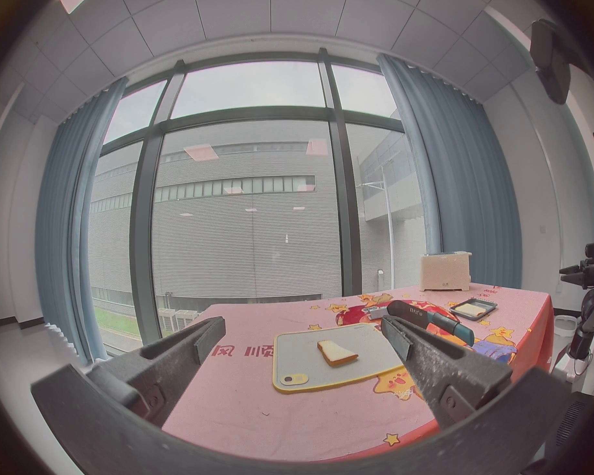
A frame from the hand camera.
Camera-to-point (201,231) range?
The depth is 1030 mm.
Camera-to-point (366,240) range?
The depth is 1087 mm.
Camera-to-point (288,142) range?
The depth is 1104 mm.
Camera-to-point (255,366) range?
The depth is 277 mm.
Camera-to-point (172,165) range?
The depth is 1049 mm.
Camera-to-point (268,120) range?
The depth is 1108 mm.
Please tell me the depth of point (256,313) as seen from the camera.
556 mm, roughly.
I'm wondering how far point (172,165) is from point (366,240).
They're about 1501 mm apart.
